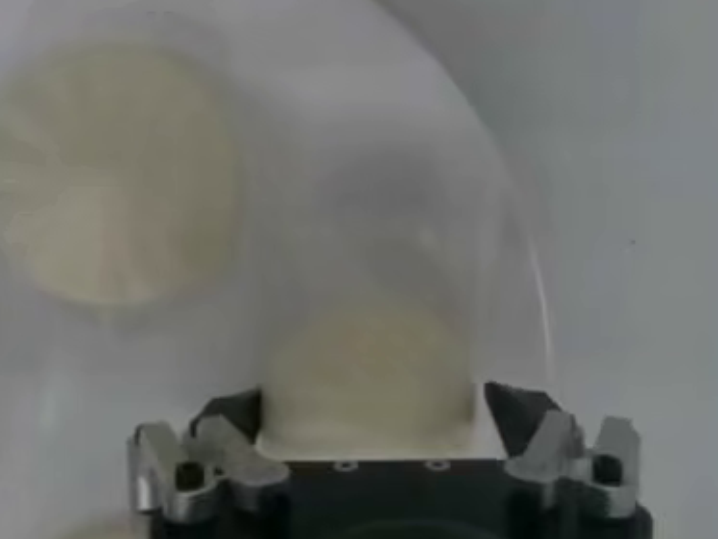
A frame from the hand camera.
how far away is the spot at (403, 10) from the camera in this shot
A. 4.5 in
B. 6.6 in
C. 9.7 in
C
does the spot at (158, 216) sit further than 11 in away from the lens
A. Yes
B. No
B
what is distance of the spot at (126, 472) to the camera
A. 6.0 in
B. 4.2 in
C. 8.6 in
D. 2.9 in
C
Of the two, the spot at (193, 43) and the spot at (634, 133), which one is farther back?
A. the spot at (634, 133)
B. the spot at (193, 43)
A
How far apart are the spot at (193, 43) and the spot at (314, 83) in real space, point to point?
A. 1.7 in
B. 0.8 in
A
Please report the distance between the lens and the spot at (305, 74).
A. 8.6 in
B. 15.5 in
A
Roughly how far is the spot at (403, 10) from the spot at (634, 133) in the actual scene?
A. 9.0 in
B. 2.5 in
C. 4.7 in
C
i need the depth for the spot at (314, 83)
A. 8.7 in
B. 5.8 in
C. 3.9 in
D. 2.6 in
A
